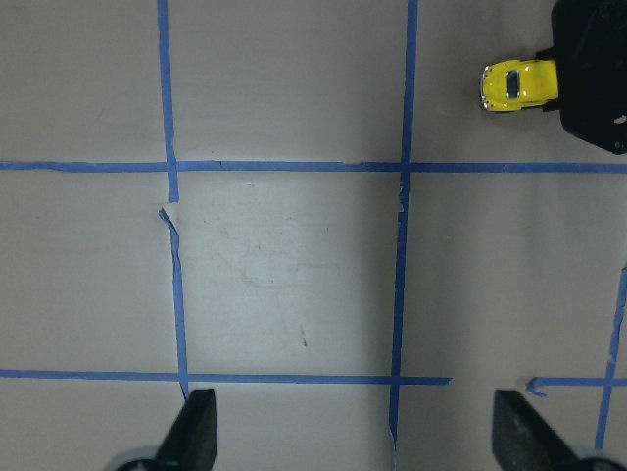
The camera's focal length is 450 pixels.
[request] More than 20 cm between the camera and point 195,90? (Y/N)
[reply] Y
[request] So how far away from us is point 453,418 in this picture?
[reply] 52.6 cm
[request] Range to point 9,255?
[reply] 49.5 cm
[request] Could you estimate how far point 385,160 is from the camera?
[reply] 46.7 cm
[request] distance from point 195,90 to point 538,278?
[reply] 41.0 cm
